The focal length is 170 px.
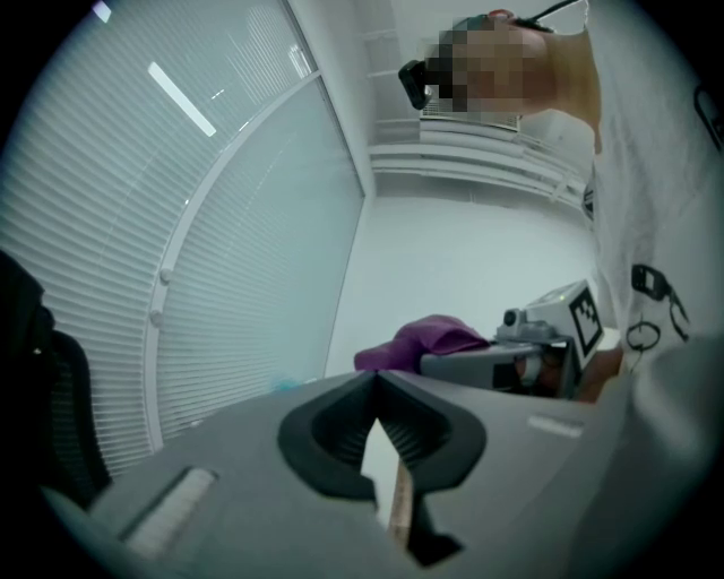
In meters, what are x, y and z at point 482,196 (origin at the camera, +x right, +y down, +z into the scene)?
(1.333, -1.078, 1.638)

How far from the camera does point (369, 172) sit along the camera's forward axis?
1.582 meters

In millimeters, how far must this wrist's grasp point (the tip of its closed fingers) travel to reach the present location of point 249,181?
731

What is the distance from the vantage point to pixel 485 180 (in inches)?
54.39

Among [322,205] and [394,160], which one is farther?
[394,160]

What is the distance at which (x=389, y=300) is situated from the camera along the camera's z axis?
4.416ft

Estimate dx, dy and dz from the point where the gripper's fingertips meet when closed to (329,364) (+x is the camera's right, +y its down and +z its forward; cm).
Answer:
(-31.3, 55.2, 114.4)

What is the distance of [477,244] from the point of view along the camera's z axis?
1.422 meters

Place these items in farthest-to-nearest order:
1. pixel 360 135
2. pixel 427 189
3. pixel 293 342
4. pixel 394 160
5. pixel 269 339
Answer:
pixel 427 189 > pixel 394 160 > pixel 360 135 > pixel 293 342 > pixel 269 339

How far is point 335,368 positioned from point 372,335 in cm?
39.2

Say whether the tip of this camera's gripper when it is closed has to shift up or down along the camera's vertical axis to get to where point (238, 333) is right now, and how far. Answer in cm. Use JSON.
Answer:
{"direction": "down", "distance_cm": 12.0}

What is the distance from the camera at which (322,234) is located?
1.034 meters

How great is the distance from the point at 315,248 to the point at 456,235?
1.287 metres

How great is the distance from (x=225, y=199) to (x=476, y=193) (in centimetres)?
228.5

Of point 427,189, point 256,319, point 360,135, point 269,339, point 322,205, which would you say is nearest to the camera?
point 256,319

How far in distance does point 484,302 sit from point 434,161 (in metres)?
1.431

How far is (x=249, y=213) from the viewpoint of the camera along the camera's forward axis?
52.7 cm

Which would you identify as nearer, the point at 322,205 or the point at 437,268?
the point at 322,205

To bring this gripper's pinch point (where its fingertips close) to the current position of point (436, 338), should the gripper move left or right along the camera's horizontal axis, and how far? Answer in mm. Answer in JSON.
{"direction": "right", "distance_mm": 43}

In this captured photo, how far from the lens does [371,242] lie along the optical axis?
1559mm

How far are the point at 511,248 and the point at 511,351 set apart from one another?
6.111 feet

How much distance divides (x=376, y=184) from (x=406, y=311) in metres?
1.503

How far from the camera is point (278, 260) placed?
0.720m

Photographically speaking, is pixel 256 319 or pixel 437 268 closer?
pixel 256 319

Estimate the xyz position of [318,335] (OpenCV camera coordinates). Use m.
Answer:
(-0.347, 0.329, 1.129)

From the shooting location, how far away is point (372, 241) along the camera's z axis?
1562mm

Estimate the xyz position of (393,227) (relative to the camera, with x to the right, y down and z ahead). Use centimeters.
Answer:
(23.9, -58.7, 160.0)
